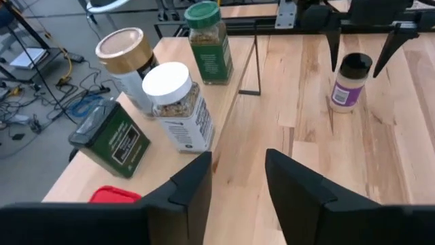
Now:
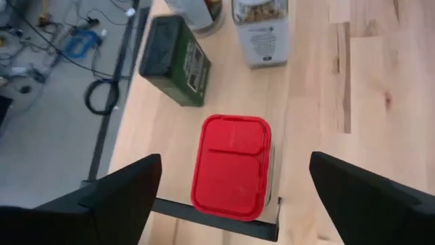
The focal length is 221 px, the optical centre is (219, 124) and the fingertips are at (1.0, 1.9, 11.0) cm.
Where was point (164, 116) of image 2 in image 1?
[95, 182]
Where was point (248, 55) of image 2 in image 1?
[173, 141]
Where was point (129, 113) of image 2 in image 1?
[68, 173]
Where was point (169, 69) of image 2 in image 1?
[90, 141]
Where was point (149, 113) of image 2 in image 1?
[83, 177]
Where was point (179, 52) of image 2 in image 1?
[106, 129]
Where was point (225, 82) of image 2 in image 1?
[156, 160]
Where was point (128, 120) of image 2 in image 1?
[65, 177]
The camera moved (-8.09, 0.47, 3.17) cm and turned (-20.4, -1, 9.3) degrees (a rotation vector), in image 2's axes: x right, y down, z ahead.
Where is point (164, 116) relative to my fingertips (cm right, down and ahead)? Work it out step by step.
Same point in image 1: (95, 182)
Lens distortion: small
Corrected for the turn = (95, 182) rotated by (20.4, 1, -9.3) degrees = (109, 120)
Parallax in x = 109 − 164 = -55 px
Pixels from centre = 109 − 219 = -110 px
Depth = (focal length × move right − pixels from centre × move ahead) ÷ parallax = (221 × (-8.09) − (-110) × 3.17) ÷ (-55) = (-1787.89 − (-348.7)) ÷ (-55) = -1439.19 ÷ (-55) = 26.2 cm
Right of the camera = (x − centre x) × depth ÷ focal length = (164 − 219) × 26.2 ÷ 221 = -6.5 cm
Down from the camera = (y − centre y) × depth ÷ focal length = (116 − 124) × 26.2 ÷ 221 = -0.9 cm
Offset = (right, down, depth) − fingertips = (-6.5, -0.9, 26.2) − (1.0, 1.9, 11.0) = (-7.5, -2.8, 15.2) cm
Would closing now pinch that exact spot? no
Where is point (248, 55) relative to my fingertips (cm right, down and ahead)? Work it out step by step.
Same point in image 1: (173, 141)
Lens distortion: small
Corrected for the turn = (173, 141) rotated by (20.4, 1, -9.3) degrees = (173, 68)
Parallax in x = 173 − 248 = -75 px
Pixels from centre = 173 − 219 = -46 px
Depth = (focal length × move right − pixels from centre × move ahead) ÷ parallax = (221 × (-8.09) − (-46) × 3.17) ÷ (-75) = (-1787.89 − (-145.82)) ÷ (-75) = -1642.07 ÷ (-75) = 21.9 cm
Right of the camera = (x − centre x) × depth ÷ focal length = (248 − 219) × 21.9 ÷ 221 = 2.9 cm
Down from the camera = (y − centre y) × depth ÷ focal length = (55 − 124) × 21.9 ÷ 221 = -6.8 cm
Offset = (right, down, depth) − fingertips = (2.9, -6.8, 21.9) − (1.0, 1.9, 11.0) = (1.9, -8.7, 10.9) cm
Would closing now pinch that exact spot? no
